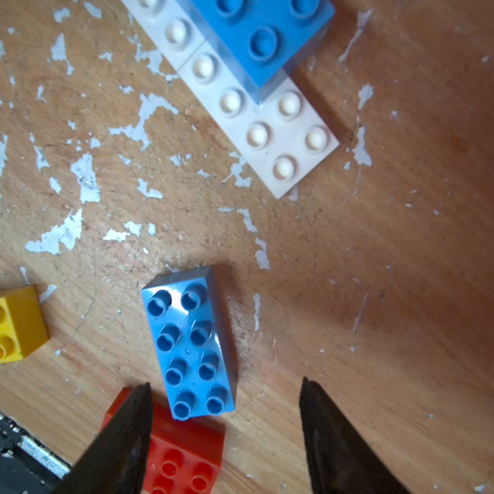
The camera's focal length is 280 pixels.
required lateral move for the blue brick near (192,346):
left
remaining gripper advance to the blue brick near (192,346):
32 millimeters
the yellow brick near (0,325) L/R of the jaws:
left
